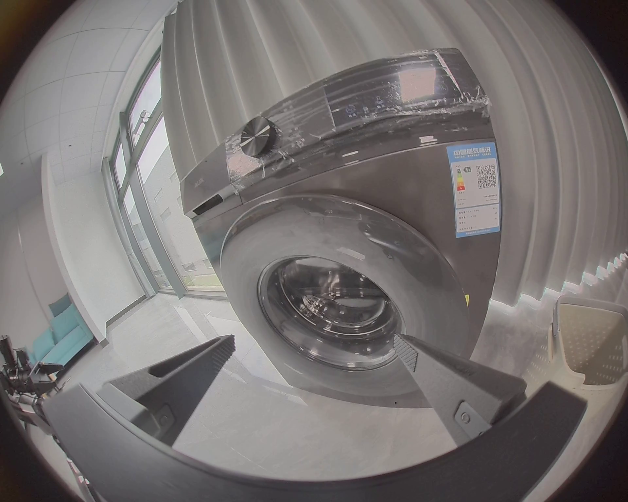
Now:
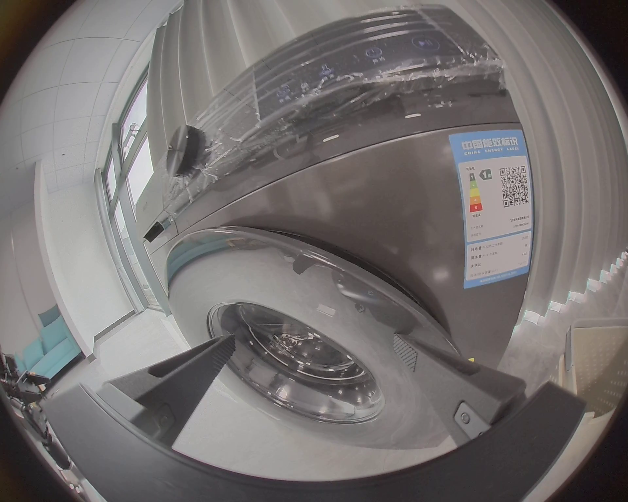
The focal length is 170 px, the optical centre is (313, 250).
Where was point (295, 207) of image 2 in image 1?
[354, 183]
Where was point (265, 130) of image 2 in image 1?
[338, 133]
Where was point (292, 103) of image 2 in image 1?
[358, 119]
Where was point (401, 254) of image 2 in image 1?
[417, 213]
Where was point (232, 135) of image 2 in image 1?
[311, 132]
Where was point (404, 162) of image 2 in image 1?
[420, 161]
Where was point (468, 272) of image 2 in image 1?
[458, 227]
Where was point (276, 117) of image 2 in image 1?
[348, 127]
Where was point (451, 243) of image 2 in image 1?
[446, 208]
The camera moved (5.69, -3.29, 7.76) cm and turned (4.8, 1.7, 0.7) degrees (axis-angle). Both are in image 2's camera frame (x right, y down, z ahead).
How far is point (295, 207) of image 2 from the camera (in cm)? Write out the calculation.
Same point in image 1: (354, 183)
Lens distortion: small
With the camera's turn undone = (354, 183) rotated by (-4.8, -1.7, -0.7) degrees = (347, 199)
Parallax in x = 347 - 295 = 52 px
Pixels from centre = 347 - 313 = 34 px
Depth = (focal length * move right - pixels from centre * move ahead) / parallax = (170 * 5.69 - 34 * 7.76) / 52 = (967.3 - 263.84) / 52 = 703.46 / 52 = 13.5 cm
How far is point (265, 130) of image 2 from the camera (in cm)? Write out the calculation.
Same point in image 1: (338, 133)
Lens distortion: too large to triangulate
Depth by eye ~ 10.6 cm
